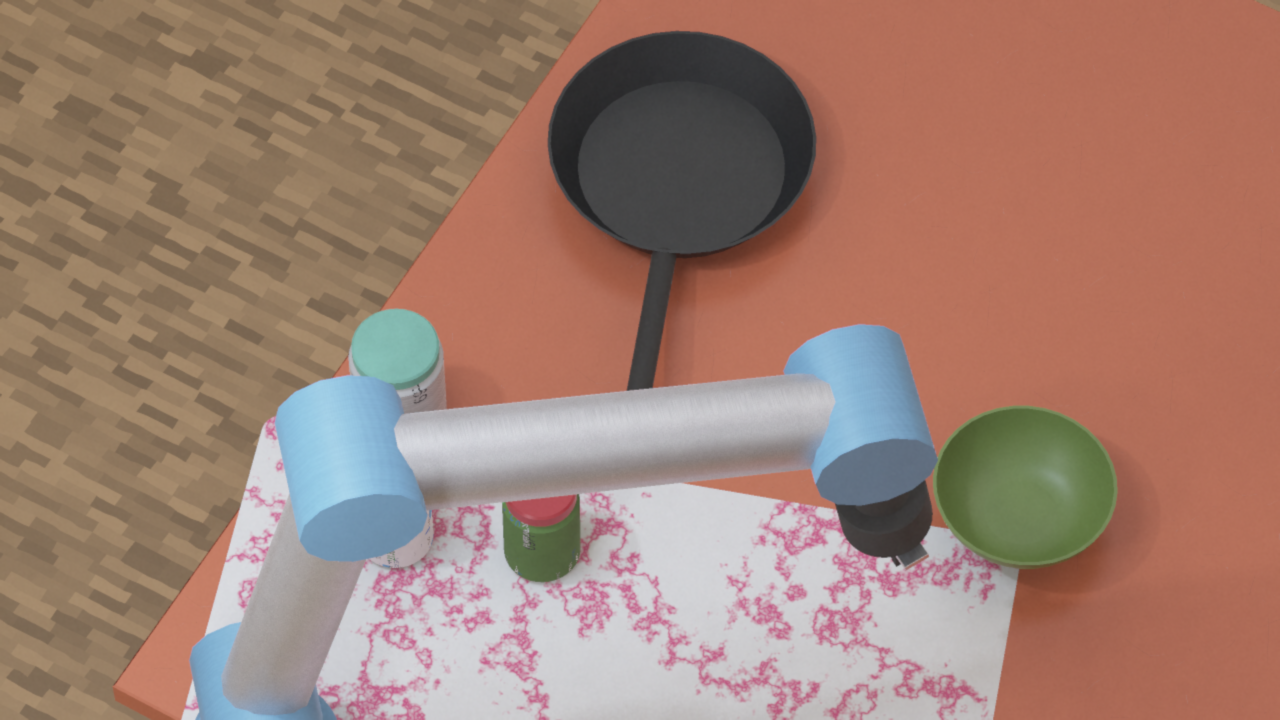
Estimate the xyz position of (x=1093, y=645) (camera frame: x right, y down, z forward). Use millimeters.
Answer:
(383, 241, 3905)

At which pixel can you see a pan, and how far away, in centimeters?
(679, 155), 415.9 centimeters

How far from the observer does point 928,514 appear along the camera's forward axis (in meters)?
3.70

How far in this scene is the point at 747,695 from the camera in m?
3.88

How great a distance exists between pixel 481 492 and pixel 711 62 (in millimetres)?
826

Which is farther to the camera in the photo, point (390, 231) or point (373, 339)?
point (390, 231)

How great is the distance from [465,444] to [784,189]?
75.4cm

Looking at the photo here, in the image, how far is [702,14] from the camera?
4.25m

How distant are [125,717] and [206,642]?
118.6 cm

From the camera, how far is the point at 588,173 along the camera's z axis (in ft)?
13.61

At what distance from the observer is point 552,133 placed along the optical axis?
13.526 feet

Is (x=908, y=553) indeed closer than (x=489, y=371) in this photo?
Yes

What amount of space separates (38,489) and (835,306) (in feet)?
4.23

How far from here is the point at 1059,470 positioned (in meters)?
3.98

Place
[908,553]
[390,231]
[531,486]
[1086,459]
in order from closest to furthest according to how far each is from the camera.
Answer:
1. [531,486]
2. [908,553]
3. [1086,459]
4. [390,231]

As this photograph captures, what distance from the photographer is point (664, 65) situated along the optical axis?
4193 millimetres

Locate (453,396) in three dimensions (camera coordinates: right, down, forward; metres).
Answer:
(-0.163, 0.032, 4.030)

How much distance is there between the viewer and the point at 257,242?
5219 mm
